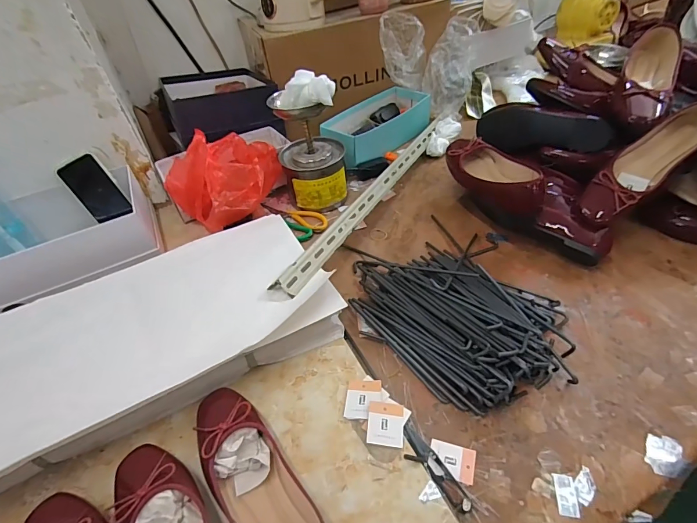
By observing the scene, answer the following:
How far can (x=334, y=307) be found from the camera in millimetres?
537

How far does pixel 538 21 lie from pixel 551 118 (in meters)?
1.044

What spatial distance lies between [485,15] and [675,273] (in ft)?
2.589

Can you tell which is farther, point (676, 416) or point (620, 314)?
point (620, 314)

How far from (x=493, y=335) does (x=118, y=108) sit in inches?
30.17

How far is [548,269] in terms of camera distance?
0.665 metres

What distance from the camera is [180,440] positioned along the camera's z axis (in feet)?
1.580

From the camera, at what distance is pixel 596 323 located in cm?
58.3

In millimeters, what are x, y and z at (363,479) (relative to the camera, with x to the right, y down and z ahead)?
(17, 247, 432)

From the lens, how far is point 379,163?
91.9 cm

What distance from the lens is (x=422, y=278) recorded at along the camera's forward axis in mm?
615

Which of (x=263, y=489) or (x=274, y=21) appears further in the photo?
(x=274, y=21)

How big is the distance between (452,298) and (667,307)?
343 millimetres

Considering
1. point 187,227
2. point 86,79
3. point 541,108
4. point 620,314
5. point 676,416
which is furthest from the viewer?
point 187,227

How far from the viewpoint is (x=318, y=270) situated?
1.941 ft

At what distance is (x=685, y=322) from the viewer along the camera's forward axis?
1.873 feet

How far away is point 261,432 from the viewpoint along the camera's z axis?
44.4cm

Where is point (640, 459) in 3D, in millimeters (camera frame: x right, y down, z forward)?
(338, 229, 440)

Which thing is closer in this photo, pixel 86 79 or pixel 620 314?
pixel 620 314

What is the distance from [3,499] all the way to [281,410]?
33.7 cm

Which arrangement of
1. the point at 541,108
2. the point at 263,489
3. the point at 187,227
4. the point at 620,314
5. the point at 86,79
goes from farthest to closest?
the point at 187,227 → the point at 541,108 → the point at 86,79 → the point at 620,314 → the point at 263,489

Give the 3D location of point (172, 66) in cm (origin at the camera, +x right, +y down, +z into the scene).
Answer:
(-46.2, -51.2, 99.9)

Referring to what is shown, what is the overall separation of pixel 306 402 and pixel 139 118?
826mm
